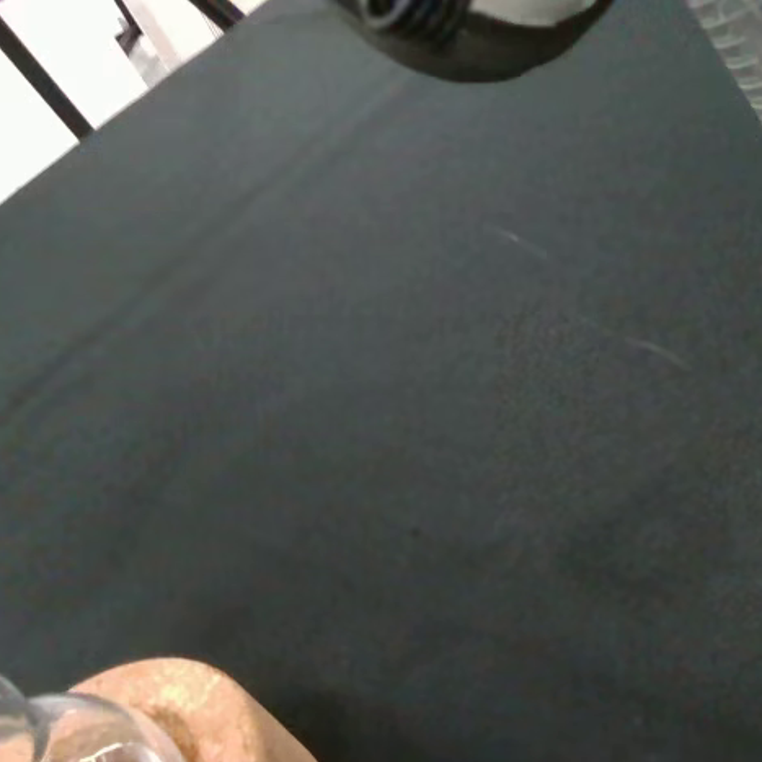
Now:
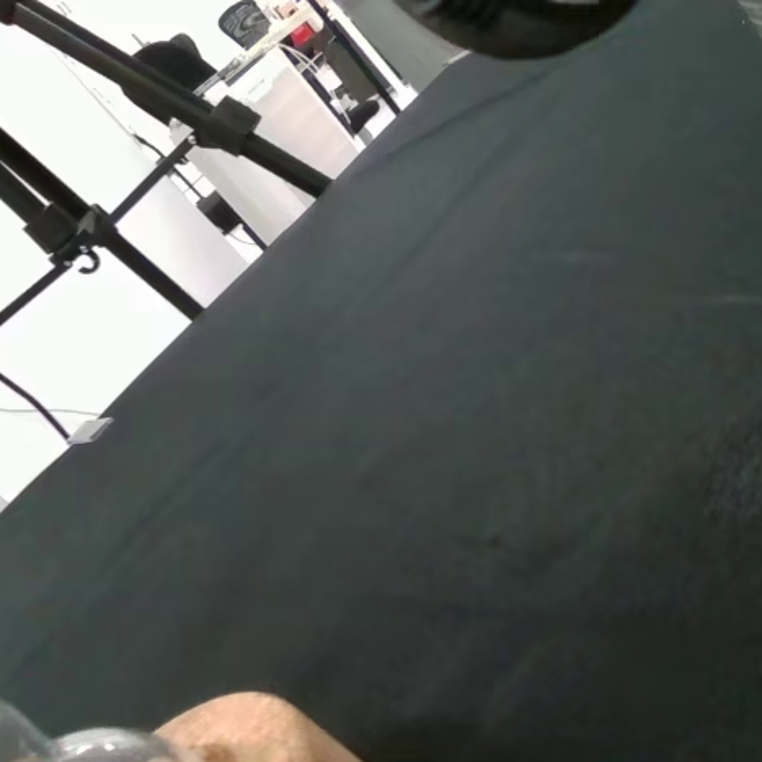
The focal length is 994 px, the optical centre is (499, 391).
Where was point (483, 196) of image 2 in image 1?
[410, 123]
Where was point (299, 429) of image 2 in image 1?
[200, 338]
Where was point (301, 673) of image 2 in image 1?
[211, 614]
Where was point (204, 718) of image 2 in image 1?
[152, 677]
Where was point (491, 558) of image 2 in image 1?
[409, 549]
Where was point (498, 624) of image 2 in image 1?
[414, 617]
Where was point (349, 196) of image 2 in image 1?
[253, 56]
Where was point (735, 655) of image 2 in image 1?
[626, 704]
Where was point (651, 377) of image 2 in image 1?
[573, 405]
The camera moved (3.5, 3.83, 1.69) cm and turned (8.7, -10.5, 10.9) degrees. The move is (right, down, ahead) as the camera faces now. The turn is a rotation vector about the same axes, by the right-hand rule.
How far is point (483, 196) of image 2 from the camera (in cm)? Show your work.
Match in image 1: (410, 123)
Lens distortion: small
Without the rotation = (410, 123) rotated by (-8.7, 10.5, -10.9) degrees = (558, 284)
Disparity in y = 284 - 196 = 88 px
Pixels from centre = 284 - 391 = -107 px
Depth = (focal length · move down - pixels from centre · move ahead) / disparity = (994 · 3.83 - (-107) · 1.69) / 88 = (3807.02 - (-180.83)) / 88 = 3987.85 / 88 = 45.3 cm
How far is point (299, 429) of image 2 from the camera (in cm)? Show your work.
Match in image 1: (200, 338)
Lens distortion: small
Without the rotation = (200, 338) rotated by (-8.7, 10.5, -10.9) degrees = (398, 527)
Disparity in x = 398 - 299 = 99 px
Pixels from centre = 398 - 499 = -101 px
Depth = (focal length · move right - pixels from centre · move ahead) / disparity = (994 · 3.5 - (-101) · 1.69) / 99 = (3479 - (-170.69)) / 99 = 3649.69 / 99 = 36.9 cm
